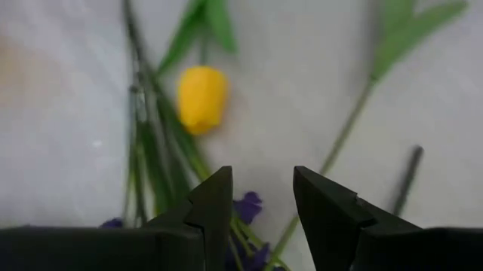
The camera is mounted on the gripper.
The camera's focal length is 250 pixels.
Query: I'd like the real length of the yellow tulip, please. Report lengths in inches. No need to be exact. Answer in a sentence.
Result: It measures roughly 2in.
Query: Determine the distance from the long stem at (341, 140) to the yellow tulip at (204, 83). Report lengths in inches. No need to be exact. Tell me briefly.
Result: About 4in, straight-line.
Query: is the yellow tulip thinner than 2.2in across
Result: yes
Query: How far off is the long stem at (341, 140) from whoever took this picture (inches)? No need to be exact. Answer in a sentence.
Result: The depth is 7in.
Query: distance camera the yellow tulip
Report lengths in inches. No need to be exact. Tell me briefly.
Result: Maybe 6in.
